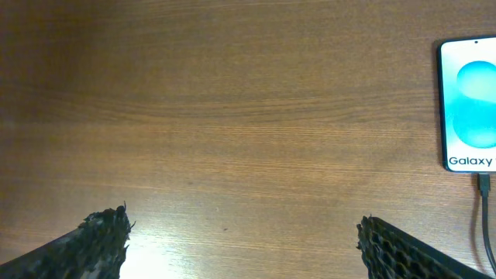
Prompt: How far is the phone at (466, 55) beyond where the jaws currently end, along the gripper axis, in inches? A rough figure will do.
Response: about 10 inches

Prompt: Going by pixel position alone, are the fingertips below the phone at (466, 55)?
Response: yes

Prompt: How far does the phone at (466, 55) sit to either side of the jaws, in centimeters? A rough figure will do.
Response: right 26 centimeters

